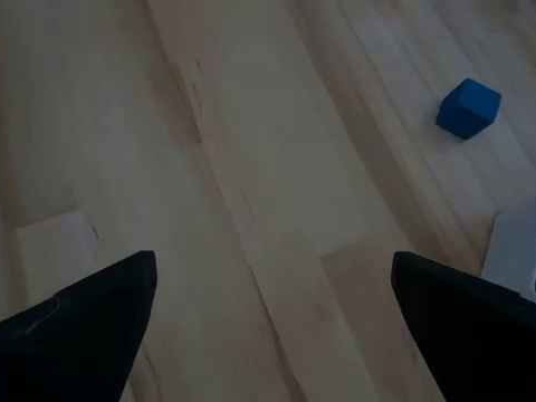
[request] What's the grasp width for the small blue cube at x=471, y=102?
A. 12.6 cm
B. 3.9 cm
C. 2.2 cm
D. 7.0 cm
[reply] B
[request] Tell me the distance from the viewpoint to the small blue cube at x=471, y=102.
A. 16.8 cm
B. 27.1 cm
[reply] B
